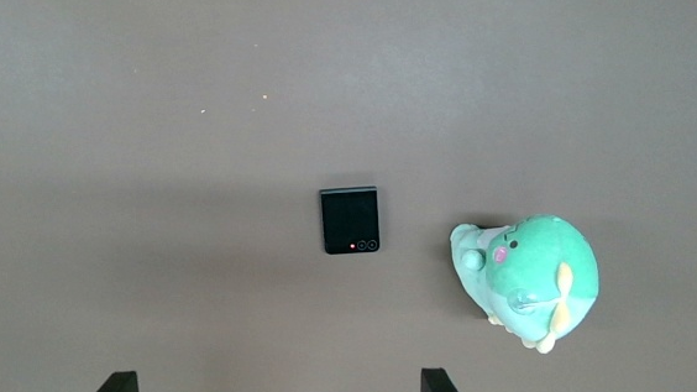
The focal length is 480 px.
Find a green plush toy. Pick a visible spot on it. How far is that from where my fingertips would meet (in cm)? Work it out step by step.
Where the fingertips would meet: at (280, 378), depth ≈ 16.4 cm
Green plush toy: at (525, 278), depth ≈ 44.8 cm
Forward = object depth - fingertip depth = 44.8 - 16.4 = 28.4 cm
Right of the fingertips ≈ 21.2 cm
Down from the fingertips ≈ 1.0 cm
Straight-line distance = √(forward² + right² + down²) = √(28.4² + 21.2² + 1.0²) = 35.5 cm
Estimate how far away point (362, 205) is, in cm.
60.4
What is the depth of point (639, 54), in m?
0.568
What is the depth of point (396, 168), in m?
0.607
